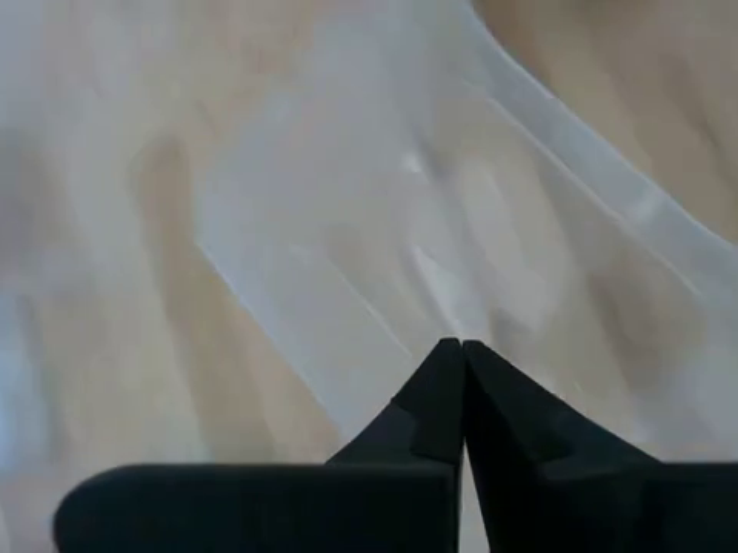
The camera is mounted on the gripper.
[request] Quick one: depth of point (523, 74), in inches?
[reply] 9 inches.
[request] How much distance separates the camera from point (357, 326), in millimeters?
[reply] 269 millimeters.
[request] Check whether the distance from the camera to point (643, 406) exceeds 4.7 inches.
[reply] Yes.
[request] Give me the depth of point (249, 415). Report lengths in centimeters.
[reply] 29 centimeters.
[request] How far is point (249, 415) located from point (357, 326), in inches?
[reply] 3 inches.
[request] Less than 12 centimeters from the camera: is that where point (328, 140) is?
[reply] No.
